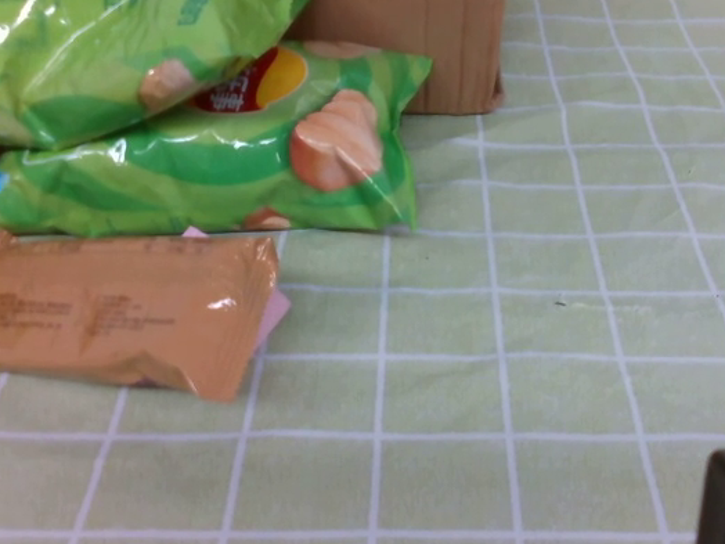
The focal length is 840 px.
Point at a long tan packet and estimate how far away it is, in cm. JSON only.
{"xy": [161, 310], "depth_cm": 28.9}
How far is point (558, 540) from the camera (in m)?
0.281
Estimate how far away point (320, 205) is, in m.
0.375
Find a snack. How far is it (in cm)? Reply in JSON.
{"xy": [115, 26], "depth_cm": 33.5}
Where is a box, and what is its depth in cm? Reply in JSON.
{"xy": [430, 6], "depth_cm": 42.7}
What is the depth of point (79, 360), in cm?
29.5
